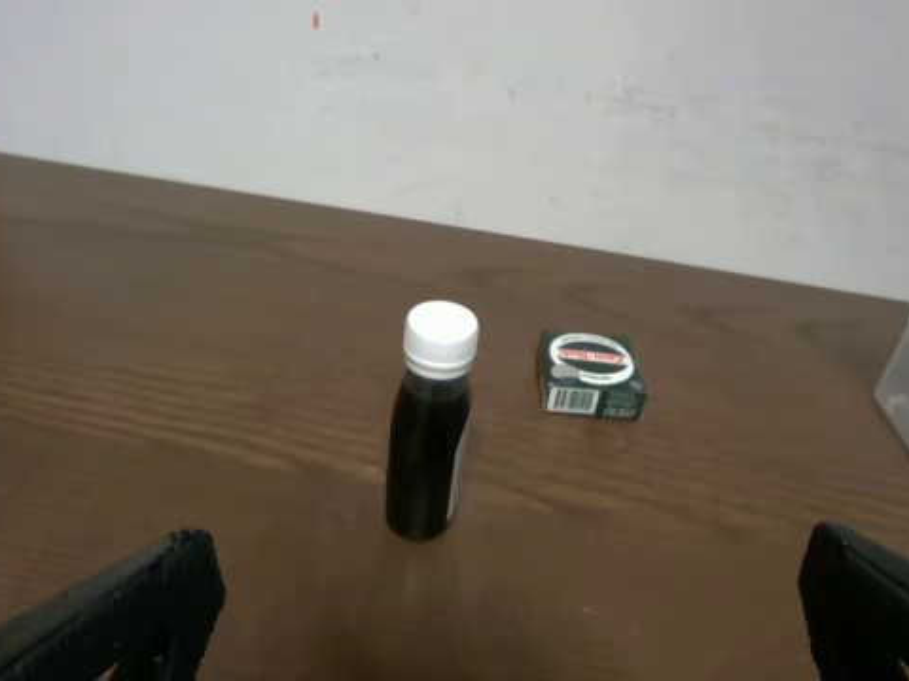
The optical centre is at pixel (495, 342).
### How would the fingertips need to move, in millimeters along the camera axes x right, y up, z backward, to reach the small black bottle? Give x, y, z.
-26, 2, -163

